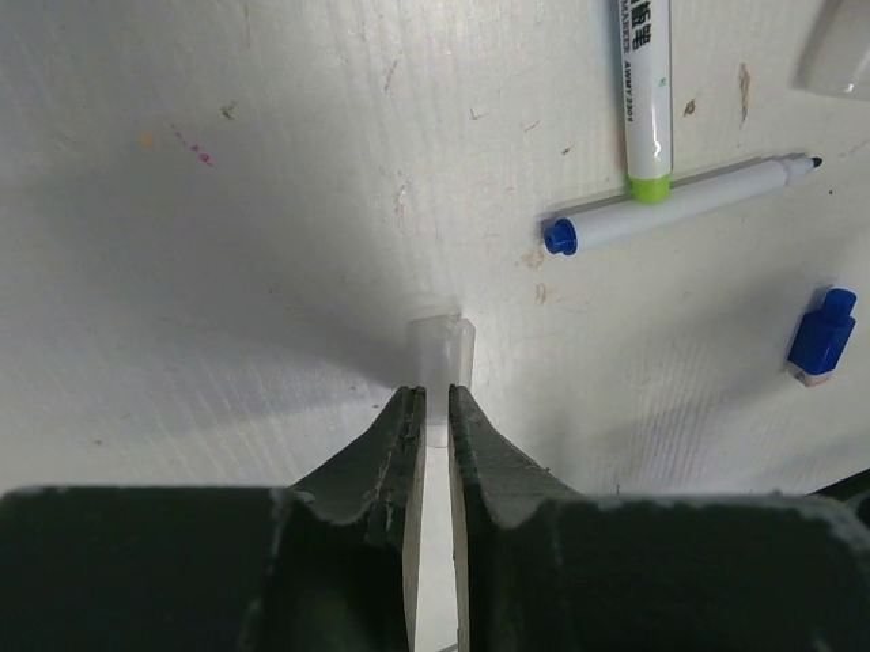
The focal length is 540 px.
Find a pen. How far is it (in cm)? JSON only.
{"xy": [590, 230], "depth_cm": 13.5}
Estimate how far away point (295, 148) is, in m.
0.110
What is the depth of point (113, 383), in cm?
12.6
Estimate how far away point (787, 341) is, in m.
0.206
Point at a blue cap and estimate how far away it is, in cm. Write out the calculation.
Pixel: (825, 326)
Opposite edges: (806, 372), (843, 289)
Size in pixels = √((843 − 806)² + (372 − 289)²) = 91 px
True size ≈ 3.5 cm
Depth = focal length × true size ÷ size in pixels = 540 × 3.5 ÷ 91 = 20.8 cm
